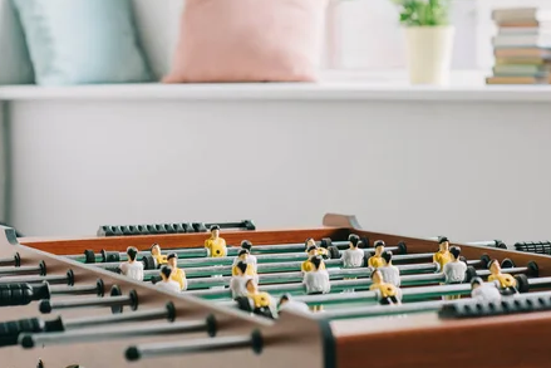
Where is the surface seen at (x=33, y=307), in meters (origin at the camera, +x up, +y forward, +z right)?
(-0.19, 1.91, -0.38)

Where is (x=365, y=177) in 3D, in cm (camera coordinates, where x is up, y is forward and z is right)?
(2, 298, 22)

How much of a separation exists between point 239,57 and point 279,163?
500mm

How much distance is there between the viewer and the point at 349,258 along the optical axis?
1926mm

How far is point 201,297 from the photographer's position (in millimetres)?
1653

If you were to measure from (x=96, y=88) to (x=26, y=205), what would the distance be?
58 cm

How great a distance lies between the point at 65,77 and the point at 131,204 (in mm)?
546

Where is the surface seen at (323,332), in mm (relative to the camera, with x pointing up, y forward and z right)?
(-145, 1213, 47)

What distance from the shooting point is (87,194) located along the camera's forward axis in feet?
12.6

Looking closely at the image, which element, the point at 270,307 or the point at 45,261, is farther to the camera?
the point at 45,261

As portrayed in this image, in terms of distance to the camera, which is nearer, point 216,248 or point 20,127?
point 216,248

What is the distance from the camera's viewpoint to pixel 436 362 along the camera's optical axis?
4.20 feet

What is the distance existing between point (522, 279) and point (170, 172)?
6.53 ft

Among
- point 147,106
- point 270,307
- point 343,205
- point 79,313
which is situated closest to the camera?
point 270,307

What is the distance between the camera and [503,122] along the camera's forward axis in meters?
2.71

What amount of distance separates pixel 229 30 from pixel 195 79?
178mm

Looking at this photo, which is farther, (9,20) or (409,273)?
(9,20)

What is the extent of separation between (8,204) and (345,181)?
157 centimetres

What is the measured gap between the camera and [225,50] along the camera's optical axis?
3619 millimetres

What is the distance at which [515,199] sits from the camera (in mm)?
2676

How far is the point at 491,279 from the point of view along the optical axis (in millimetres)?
1682

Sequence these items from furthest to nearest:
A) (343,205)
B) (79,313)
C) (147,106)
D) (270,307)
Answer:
(147,106), (343,205), (79,313), (270,307)

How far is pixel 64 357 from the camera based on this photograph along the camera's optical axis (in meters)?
1.77
